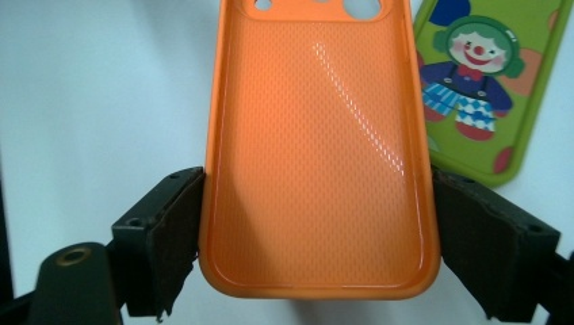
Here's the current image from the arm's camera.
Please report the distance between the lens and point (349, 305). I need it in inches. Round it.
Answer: 5 in
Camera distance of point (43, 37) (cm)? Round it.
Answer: 19 cm
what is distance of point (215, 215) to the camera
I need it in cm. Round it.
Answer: 9 cm
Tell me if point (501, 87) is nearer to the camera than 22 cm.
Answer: yes
